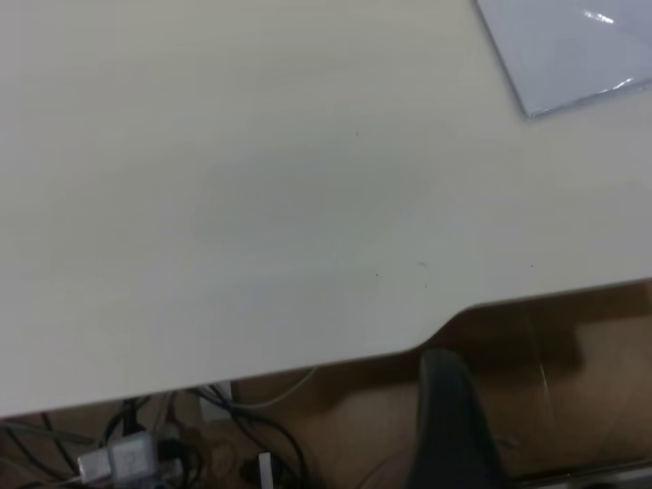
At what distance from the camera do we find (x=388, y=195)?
481 millimetres

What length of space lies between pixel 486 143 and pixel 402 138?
65 millimetres

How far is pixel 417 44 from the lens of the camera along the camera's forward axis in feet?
1.683

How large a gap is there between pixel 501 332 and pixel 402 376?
228 mm

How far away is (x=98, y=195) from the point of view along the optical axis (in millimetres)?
480

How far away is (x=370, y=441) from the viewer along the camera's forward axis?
1276 mm

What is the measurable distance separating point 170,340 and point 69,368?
0.237 feet

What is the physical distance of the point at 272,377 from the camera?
0.457 m

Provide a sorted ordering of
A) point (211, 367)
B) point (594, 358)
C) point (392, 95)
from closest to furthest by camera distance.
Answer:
point (211, 367) → point (392, 95) → point (594, 358)

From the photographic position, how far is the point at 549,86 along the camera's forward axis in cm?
50.3

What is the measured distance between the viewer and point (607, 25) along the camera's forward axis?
51.6cm

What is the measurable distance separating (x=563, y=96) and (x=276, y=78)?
230mm

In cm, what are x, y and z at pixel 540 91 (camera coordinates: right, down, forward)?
(16.6, -12.9, 50.2)

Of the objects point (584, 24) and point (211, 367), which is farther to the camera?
point (584, 24)

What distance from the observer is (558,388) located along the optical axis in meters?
1.282

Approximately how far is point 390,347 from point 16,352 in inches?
10.54

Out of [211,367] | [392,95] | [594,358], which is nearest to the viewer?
[211,367]

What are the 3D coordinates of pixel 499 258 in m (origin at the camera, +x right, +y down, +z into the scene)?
(0.125, 0.005, 0.469)

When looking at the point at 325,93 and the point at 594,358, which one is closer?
the point at 325,93

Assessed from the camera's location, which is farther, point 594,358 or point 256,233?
point 594,358

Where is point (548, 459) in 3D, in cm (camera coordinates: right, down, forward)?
(42.7, 41.3, 124.9)

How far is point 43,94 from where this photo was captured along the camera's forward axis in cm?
50.0

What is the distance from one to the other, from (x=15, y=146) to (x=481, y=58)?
37.4cm
